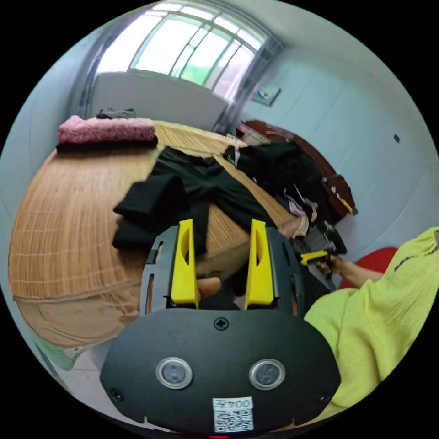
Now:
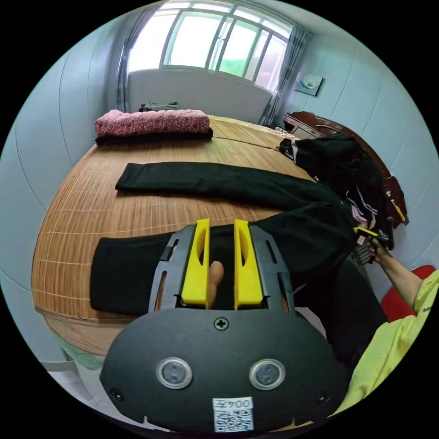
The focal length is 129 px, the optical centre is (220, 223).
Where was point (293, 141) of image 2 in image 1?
[236, 147]
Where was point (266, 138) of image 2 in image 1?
[212, 145]
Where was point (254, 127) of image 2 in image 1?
[204, 134]
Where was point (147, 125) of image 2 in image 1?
[99, 134]
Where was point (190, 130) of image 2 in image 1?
[136, 139]
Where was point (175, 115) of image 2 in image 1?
[126, 124]
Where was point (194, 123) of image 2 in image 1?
[141, 132]
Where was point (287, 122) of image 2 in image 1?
[239, 129]
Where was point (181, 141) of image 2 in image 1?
[129, 148]
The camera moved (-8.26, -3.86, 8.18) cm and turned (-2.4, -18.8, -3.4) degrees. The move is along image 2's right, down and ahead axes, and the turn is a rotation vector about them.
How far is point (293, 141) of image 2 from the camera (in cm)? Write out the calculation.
Match in image 1: (236, 147)
Lens distortion: too large to triangulate
Depth by eye ≈ 83.3 cm
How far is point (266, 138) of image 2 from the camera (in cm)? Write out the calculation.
Match in image 1: (212, 145)
Lens distortion: too large to triangulate
Depth by eye ≈ 101.0 cm
